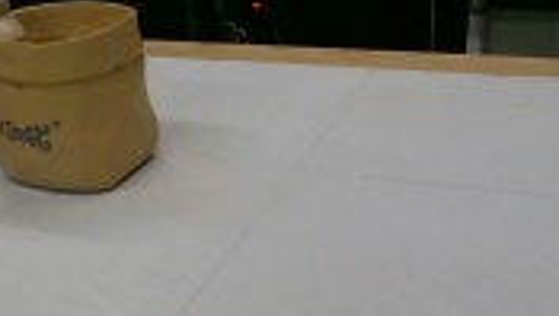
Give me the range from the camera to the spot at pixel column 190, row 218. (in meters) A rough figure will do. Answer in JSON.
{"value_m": 0.31}
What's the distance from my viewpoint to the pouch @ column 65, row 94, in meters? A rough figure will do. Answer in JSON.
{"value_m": 0.31}
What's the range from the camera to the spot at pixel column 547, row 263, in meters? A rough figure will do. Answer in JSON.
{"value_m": 0.26}
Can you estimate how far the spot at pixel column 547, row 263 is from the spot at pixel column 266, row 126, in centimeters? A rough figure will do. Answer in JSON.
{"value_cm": 18}
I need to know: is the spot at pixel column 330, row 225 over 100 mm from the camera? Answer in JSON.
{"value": true}
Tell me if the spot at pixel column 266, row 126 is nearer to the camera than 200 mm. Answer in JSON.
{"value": false}
